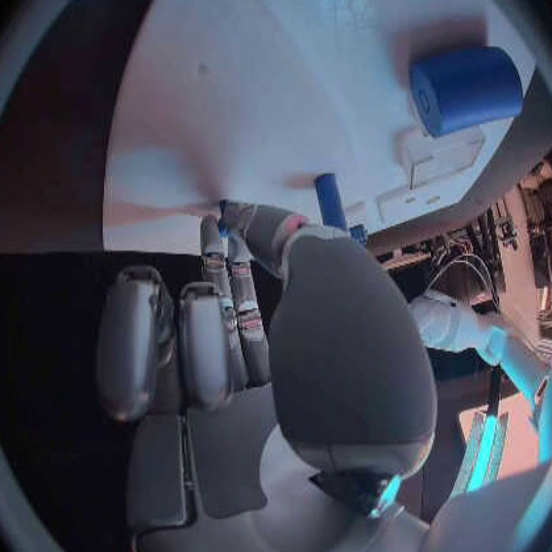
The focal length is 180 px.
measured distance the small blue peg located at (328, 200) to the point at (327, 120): 4.2 centimeters
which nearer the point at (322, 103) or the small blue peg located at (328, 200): the point at (322, 103)
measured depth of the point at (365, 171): 13.2 centimeters
